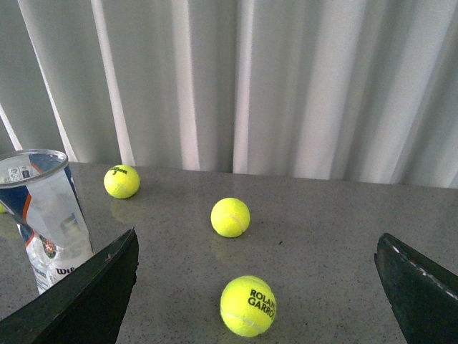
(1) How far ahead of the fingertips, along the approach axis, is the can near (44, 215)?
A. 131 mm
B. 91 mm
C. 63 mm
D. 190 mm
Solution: A
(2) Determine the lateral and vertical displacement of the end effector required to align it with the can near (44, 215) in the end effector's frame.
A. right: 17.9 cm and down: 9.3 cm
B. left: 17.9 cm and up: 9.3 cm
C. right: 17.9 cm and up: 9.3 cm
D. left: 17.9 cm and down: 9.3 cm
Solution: D
